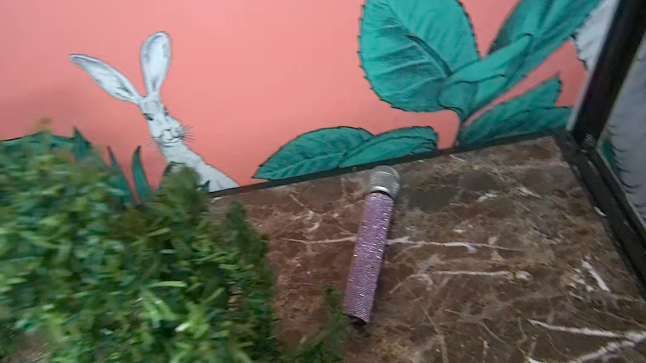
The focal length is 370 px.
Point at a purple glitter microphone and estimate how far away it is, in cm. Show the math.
Position in the image: (371, 240)
Edge pixels: (354, 321), (387, 166)
Size in the image = √((387 - 354)² + (321 - 166)²) = 158 px
True size ≈ 22.9 cm
Depth = focal length · true size / size in the image = 370 · 22.9 / 158 = 53.6 cm
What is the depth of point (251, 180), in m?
0.735
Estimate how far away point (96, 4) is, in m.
0.514
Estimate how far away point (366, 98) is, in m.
0.588
